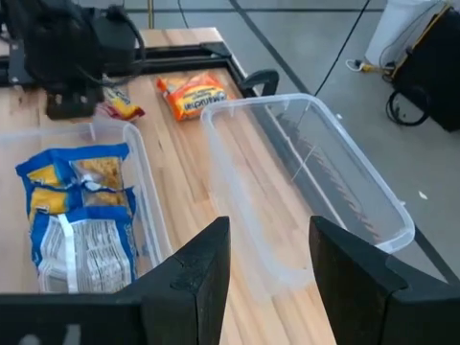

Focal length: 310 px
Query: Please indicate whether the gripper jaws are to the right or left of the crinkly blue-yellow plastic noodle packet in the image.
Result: right
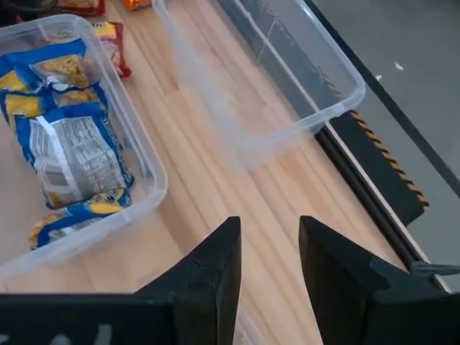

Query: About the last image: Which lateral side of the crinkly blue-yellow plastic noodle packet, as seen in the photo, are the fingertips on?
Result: right
